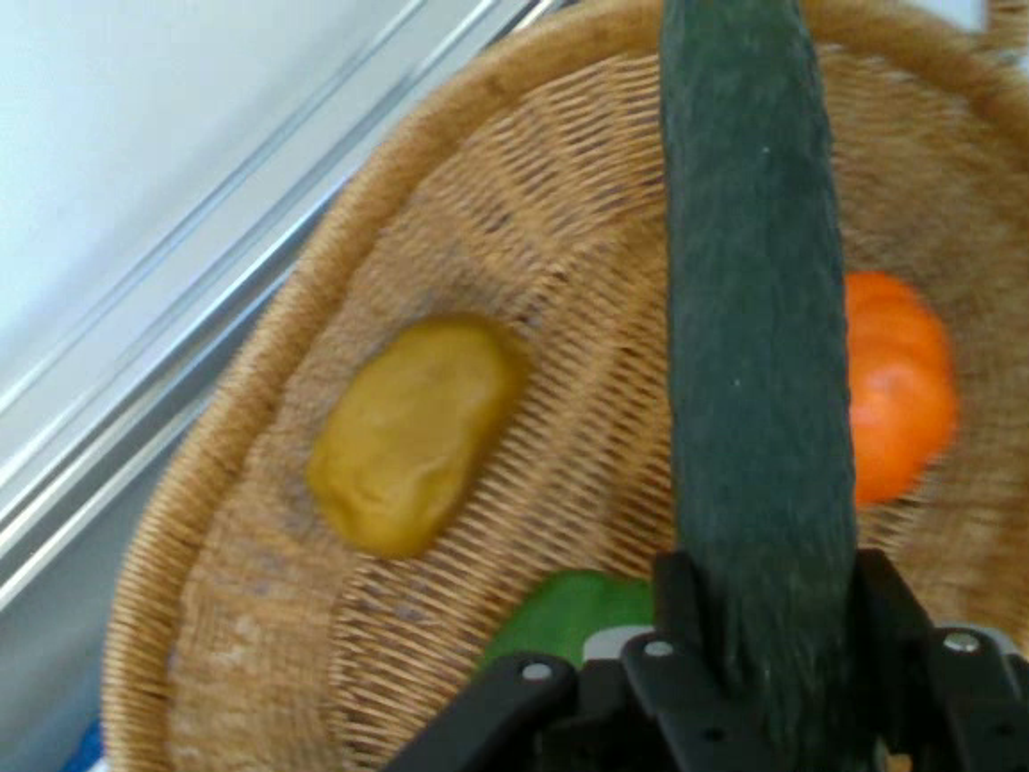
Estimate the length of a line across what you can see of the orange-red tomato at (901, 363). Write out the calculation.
Real span ≈ 6.7 cm
Opposite edges: (900, 279), (905, 497)
Span in the image = √((905 - 900)² + (497 - 279)²) = 218 px
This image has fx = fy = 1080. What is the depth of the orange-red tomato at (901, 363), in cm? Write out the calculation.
Depth = focal length · real span / span in the image = 1080 · 6.7 / 218 = 33.2 cm
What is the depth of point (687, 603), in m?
0.15
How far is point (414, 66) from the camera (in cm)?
51.5
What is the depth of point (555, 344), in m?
0.41
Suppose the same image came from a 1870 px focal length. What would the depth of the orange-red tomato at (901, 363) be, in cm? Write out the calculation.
Depth = focal length · real span / span in the image = 1870 · 6.7 / 218 = 57.5 cm
